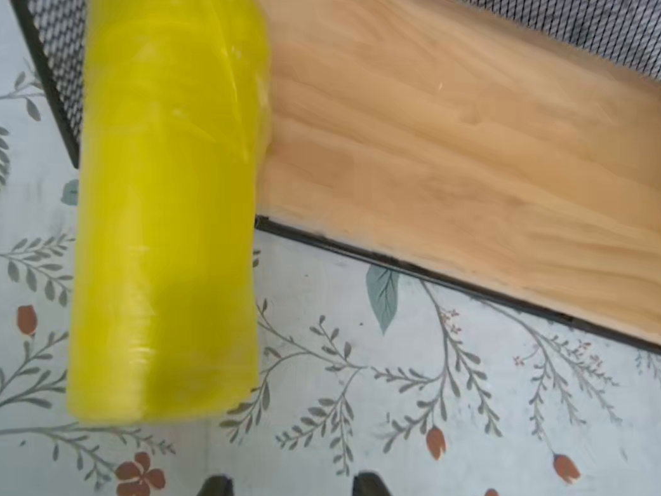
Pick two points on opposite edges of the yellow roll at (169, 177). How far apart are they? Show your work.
True size ≈ 4.5 cm
Edge pixels: (81, 173), (255, 181)
Size in the image = √((255 − 81)² + (181 − 173)²) = 174 px
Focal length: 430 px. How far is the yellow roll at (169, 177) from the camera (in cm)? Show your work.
Depth = focal length × true size ÷ size in the image = 430 × 4.5 ÷ 174 = 11.1 cm
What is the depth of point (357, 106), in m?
0.185
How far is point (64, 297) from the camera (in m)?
0.148
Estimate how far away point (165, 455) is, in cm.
13.8
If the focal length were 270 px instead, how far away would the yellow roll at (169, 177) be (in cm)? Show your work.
Depth = focal length × true size ÷ size in the image = 270 × 4.5 ÷ 174 = 7.0 cm
